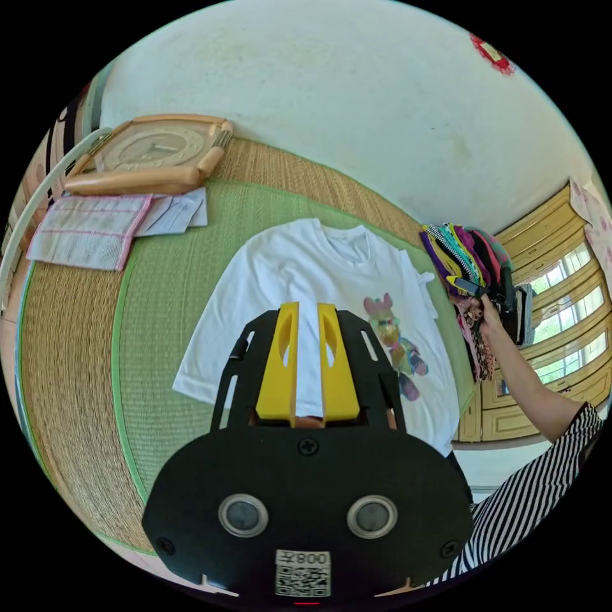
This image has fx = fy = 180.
Roughly how far is the surface at <280, 372> from the surface at <268, 197> in the actual scene, in inches? Roughly is fine. It's about 18 inches.
Depth of the surface at <280, 372> from the viewer, in inches? Roughly is fine. Its depth is about 3 inches.
Going by depth from the camera, is the surface at <268, 197> the nearer one relative to the surface at <153, 327>? No.
is the surface at <189, 438> closer than 3 inches to the camera No.
